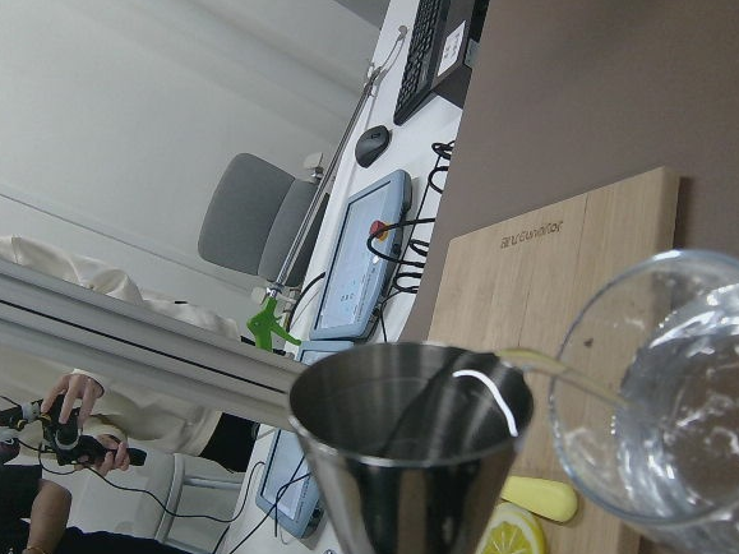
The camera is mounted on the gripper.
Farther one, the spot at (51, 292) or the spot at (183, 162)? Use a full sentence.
Comparing how far the spot at (51, 292) and the spot at (183, 162) are from the camera, the farther is the spot at (183, 162).
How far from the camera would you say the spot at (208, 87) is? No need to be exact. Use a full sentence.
The z-distance from the camera to the spot at (208, 87) is 8 ft.
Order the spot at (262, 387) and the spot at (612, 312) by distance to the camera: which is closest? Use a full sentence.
Comparing the spot at (262, 387) and the spot at (612, 312), the smaller distance from the camera belongs to the spot at (612, 312).
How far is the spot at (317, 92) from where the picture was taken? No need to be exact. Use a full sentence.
The range from the camera to the spot at (317, 92) is 8 ft.
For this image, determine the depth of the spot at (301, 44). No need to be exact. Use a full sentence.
In camera coordinates, the spot at (301, 44) has a depth of 8 ft.
